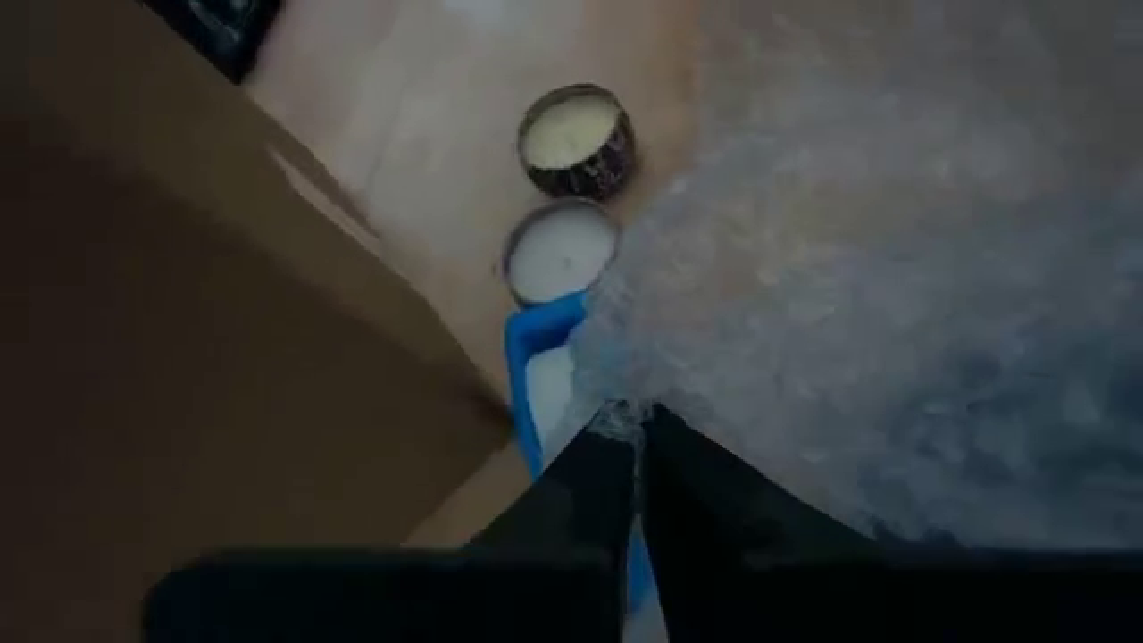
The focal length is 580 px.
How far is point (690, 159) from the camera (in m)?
0.31
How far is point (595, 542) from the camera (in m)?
0.06
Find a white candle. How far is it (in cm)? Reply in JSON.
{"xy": [556, 250], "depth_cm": 28.0}
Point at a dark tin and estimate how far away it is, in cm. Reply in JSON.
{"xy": [577, 138], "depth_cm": 30.2}
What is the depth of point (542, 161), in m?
0.30
